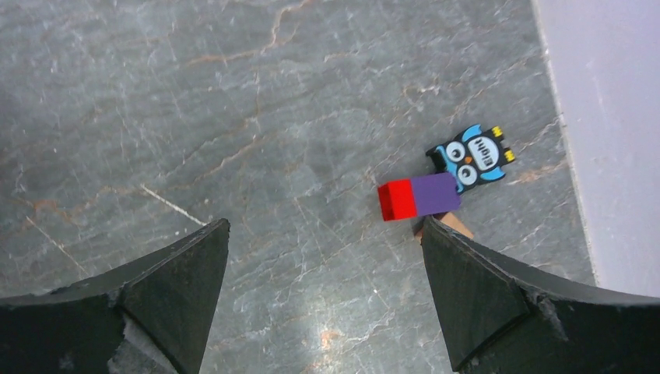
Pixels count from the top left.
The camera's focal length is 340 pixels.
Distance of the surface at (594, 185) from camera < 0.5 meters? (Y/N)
Y
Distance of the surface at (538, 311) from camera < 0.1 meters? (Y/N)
Y
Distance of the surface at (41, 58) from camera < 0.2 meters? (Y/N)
N
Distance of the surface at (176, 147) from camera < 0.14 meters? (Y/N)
N
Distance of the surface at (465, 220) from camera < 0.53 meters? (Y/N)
Y
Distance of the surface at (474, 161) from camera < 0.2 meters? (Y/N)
N
